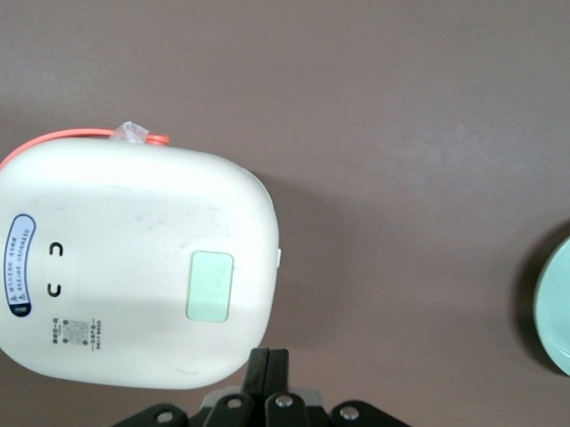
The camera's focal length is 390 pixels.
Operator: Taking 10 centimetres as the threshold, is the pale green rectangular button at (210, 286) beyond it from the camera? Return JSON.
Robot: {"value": true}
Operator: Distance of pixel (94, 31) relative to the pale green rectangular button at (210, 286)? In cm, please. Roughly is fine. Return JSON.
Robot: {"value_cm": 32}
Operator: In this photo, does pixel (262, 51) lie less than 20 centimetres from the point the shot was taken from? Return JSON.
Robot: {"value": false}
